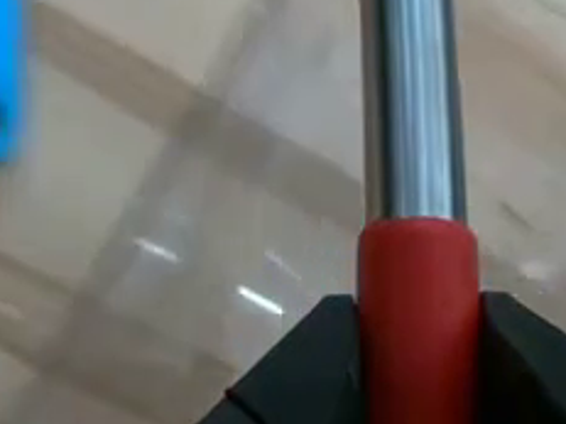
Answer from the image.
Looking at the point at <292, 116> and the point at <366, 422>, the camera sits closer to the point at <366, 422>.
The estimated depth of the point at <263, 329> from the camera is 0.25 m.
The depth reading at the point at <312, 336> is 0.09 m.
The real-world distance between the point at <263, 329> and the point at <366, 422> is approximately 0.16 m.
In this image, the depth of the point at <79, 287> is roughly 0.25 m.
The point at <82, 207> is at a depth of 0.25 m.
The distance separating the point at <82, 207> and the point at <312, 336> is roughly 0.17 m.
